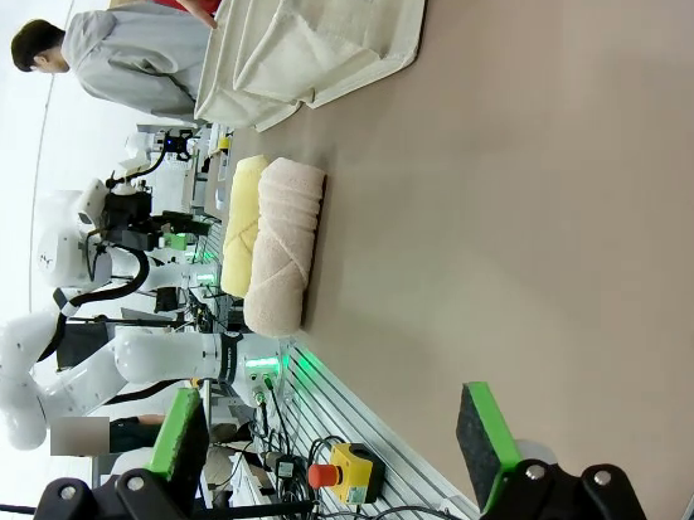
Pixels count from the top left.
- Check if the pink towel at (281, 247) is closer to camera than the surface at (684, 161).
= No.
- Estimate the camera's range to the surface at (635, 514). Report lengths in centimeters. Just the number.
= 7.5
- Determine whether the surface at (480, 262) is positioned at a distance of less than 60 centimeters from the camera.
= Yes.
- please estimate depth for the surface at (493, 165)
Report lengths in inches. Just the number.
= 11.6
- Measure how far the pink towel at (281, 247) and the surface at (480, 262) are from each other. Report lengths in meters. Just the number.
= 0.292
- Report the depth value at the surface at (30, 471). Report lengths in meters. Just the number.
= 3.165
